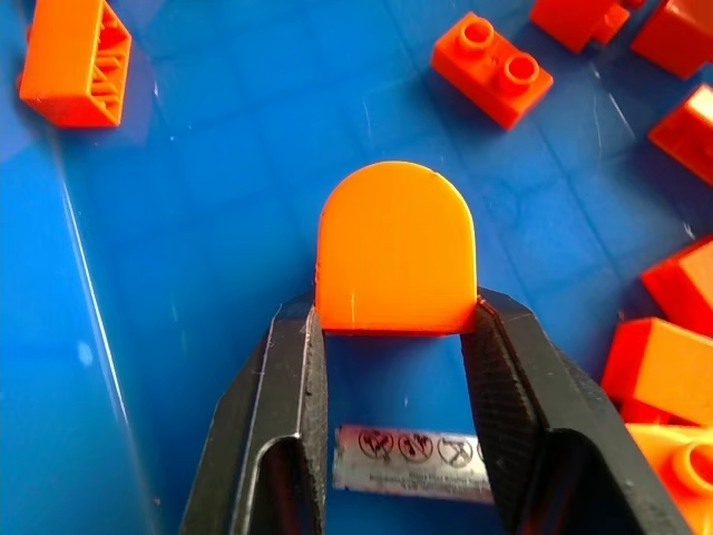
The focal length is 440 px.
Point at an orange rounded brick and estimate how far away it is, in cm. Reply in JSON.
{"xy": [396, 251], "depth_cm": 8.8}
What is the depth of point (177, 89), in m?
0.130
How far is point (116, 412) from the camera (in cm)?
10.4
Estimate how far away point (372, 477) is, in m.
0.098
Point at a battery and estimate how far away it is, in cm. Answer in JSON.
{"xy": [412, 451], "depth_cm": 9.9}
